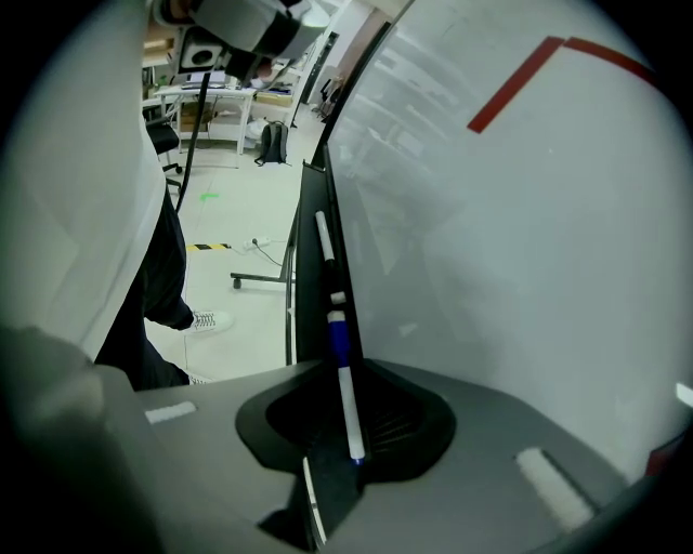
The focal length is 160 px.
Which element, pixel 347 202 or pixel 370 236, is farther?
pixel 347 202

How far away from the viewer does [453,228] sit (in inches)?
2.57

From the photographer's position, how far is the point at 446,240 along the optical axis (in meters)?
0.07

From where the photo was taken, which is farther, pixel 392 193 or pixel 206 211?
pixel 206 211

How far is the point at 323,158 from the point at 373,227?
35.2cm

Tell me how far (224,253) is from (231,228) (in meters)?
0.22

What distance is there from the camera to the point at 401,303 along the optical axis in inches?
3.57

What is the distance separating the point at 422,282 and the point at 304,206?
0.537 feet

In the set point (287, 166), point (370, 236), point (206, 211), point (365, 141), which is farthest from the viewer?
point (287, 166)

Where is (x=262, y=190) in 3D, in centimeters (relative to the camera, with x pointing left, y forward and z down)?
(78.8, 130.7, -78.7)

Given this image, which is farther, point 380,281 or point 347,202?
point 347,202

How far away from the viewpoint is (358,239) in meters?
0.14

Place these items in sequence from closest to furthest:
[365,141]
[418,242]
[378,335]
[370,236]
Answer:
[418,242] → [378,335] → [370,236] → [365,141]

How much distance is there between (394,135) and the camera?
0.11 meters

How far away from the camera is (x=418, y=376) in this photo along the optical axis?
80 mm

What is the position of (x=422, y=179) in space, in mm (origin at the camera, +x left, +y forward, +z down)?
(-43, 82, -56)

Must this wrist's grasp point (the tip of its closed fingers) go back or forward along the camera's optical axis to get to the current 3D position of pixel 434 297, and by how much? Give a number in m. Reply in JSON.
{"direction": "back", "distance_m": 0.035}

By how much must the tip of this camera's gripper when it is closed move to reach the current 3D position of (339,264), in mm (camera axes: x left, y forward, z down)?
(1, 50, -64)

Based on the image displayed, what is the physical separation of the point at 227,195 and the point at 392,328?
165.1 cm

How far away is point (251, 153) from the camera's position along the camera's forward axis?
4.860ft

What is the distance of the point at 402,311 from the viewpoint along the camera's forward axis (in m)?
0.09

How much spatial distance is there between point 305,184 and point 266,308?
2.934ft

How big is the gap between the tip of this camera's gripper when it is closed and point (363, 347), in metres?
0.03

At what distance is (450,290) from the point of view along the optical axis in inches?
2.53

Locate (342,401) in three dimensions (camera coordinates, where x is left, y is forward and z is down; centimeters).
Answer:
(0.4, 10.4, 9.3)

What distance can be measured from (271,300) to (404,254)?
1.01 m

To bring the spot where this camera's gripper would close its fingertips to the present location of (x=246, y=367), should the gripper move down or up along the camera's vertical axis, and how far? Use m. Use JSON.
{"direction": "down", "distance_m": 0.442}
